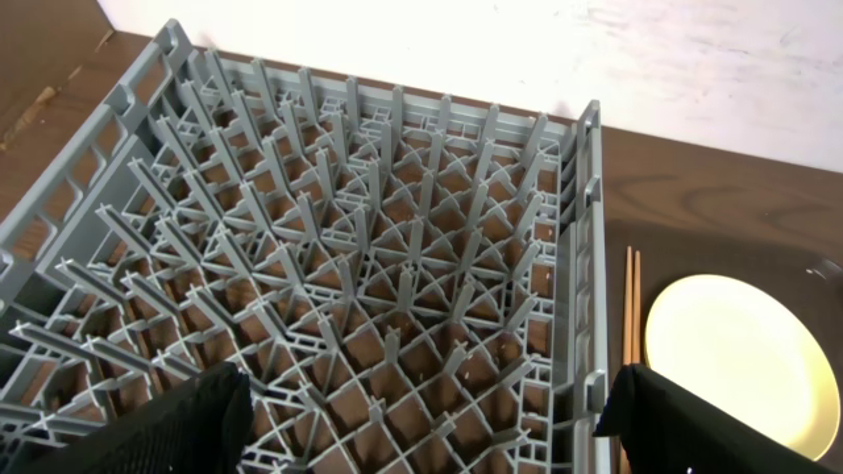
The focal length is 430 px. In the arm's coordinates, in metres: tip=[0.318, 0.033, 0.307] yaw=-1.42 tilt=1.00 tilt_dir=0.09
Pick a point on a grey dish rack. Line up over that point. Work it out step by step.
Grey dish rack: at (326, 231)
Where the gripper would land: (388, 465)
Offset right in the image ~ -0.078 m
Offset up in the image ~ 0.219 m
Image right, in the arm's axes = (cos(yaw), sin(yaw)) = (cos(-1.42), sin(-1.42)) = (0.150, -0.989)
Image up, in the arm's axes = (-sin(yaw), cos(yaw)) = (0.989, 0.150)
Move = offset right * image right + offset up * image up = -0.078 * (0.150, -0.989) + 0.219 * (0.989, 0.150) = (0.205, 0.110) m
Target = tip + move = (0.318, 0.033) + (0.205, 0.110) = (0.523, 0.143) m
Length of the move = sqrt(0.205**2 + 0.110**2) = 0.233 m
Lined up before moving (within 0.02 m)? 0.233 >= 0.02, so no
